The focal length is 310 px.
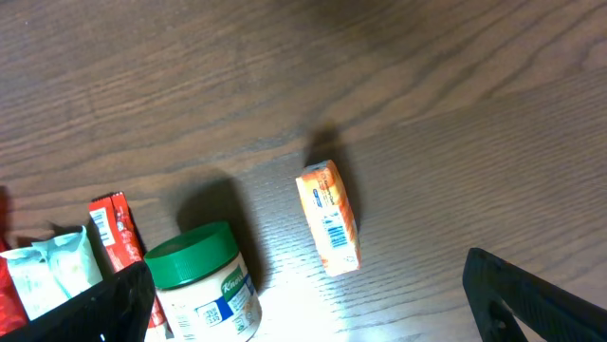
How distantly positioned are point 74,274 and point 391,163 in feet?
0.92

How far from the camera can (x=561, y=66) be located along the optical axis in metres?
0.24

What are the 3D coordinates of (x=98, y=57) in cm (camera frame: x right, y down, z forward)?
(-17.2, -9.5, 26.0)

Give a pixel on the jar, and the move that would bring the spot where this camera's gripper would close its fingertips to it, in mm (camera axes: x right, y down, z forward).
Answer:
(204, 286), offset (-65, 45, 114)

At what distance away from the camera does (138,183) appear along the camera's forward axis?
27.0cm

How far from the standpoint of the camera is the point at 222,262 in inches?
8.58

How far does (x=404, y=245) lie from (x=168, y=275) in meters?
0.19

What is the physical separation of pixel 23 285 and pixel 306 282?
248 mm

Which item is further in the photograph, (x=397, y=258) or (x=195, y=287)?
(x=397, y=258)

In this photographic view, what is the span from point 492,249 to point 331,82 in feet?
0.64

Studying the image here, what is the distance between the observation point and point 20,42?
10.34 inches

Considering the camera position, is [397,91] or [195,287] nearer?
[195,287]

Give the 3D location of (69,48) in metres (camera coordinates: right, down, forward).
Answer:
(-0.197, -0.103, 0.260)

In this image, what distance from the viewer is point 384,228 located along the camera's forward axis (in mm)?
261

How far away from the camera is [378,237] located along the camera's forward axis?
0.26m

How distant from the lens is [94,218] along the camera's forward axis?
26.9cm

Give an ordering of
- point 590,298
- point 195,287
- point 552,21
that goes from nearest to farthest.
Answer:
point 195,287
point 552,21
point 590,298

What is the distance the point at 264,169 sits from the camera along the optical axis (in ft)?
0.86
